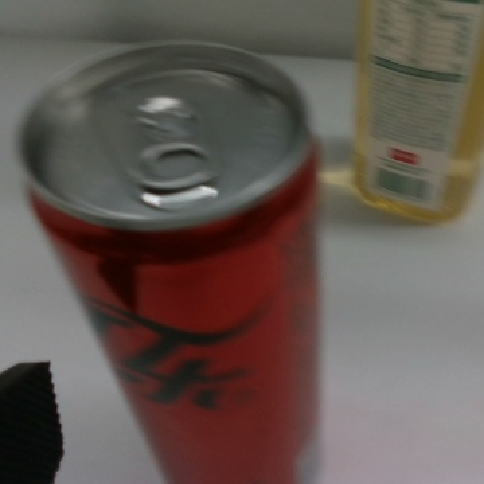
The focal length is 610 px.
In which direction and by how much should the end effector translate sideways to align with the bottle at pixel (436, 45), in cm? 5.0 centimeters to the right
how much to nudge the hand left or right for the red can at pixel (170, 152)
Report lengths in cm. 3.0 centimeters to the left
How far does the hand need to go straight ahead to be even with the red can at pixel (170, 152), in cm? 2.6 centimeters
